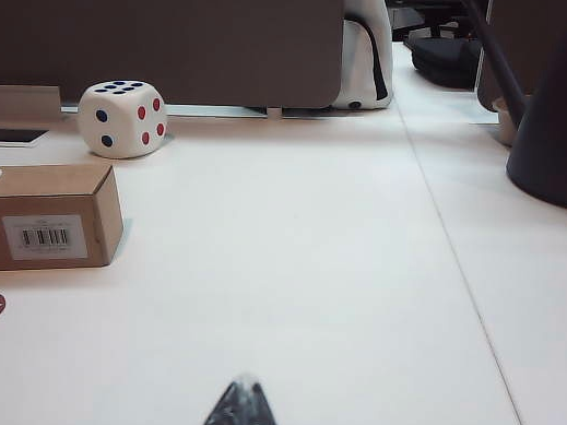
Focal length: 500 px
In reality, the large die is 10.9 cm wide.
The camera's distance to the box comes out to 39.0 cm.
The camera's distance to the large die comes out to 59.6 cm.
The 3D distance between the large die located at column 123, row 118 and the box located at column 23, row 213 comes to 23.1 cm.
